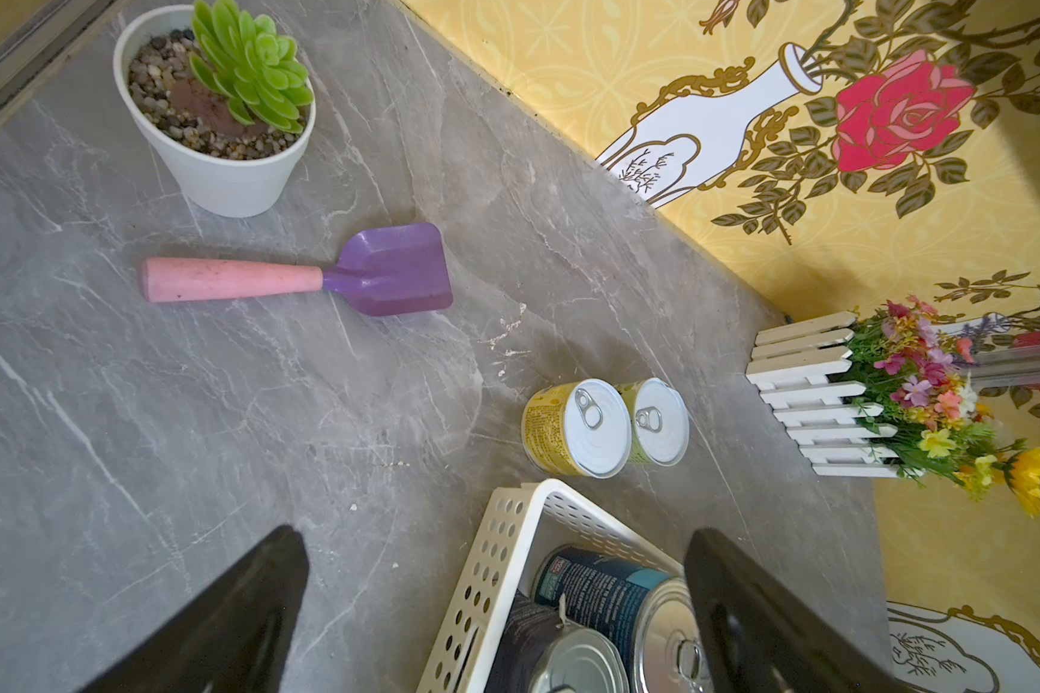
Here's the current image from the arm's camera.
Input: Across, is the purple scoop @ x=388, y=274 bigger than 10 cm?
Output: No.
Input: Would you mind estimating how wide the yellow can @ x=576, y=419 is? (in cm)
Output: About 9.5 cm.
Input: Let me know the length of the purple scoop @ x=388, y=274. (in cm)
Output: About 9.8 cm.
